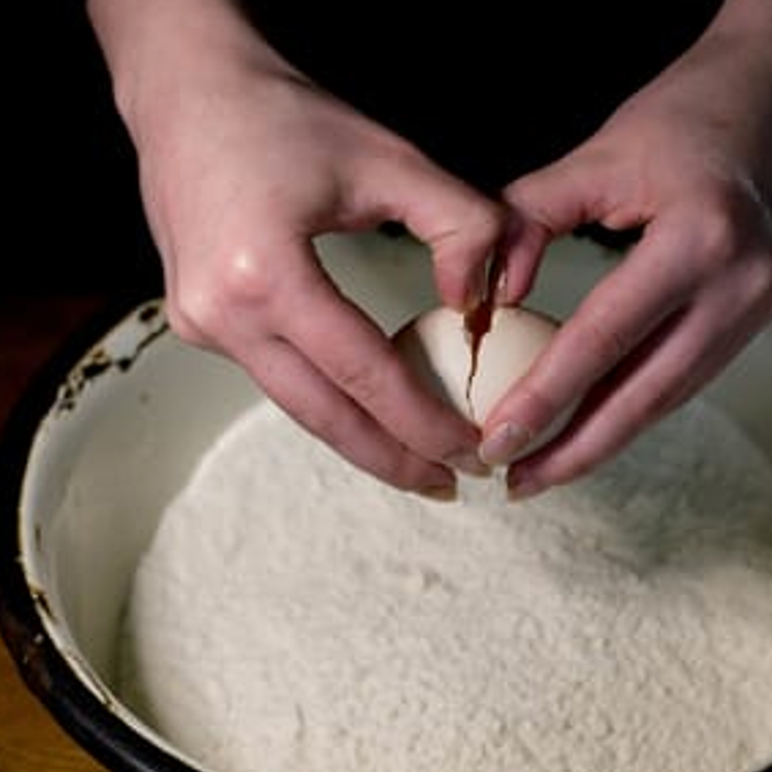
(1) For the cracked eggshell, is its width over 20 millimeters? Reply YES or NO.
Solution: YES
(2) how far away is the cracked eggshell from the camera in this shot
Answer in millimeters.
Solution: 636 millimeters
